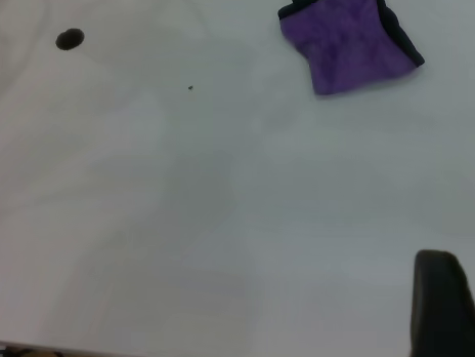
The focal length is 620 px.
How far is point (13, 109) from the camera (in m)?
0.594
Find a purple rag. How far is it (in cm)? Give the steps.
Location: (349, 48)
Edges: (304, 57), (393, 13)
Size in pixels = √((393 − 304)² + (57 − 13)²) = 99 px
Real size ≈ 9.8 cm
Depth = focal length × real size / size in pixels = 620 × 9.8 / 99 = 61.4 cm
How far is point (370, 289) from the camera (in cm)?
47.4
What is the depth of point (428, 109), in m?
0.556
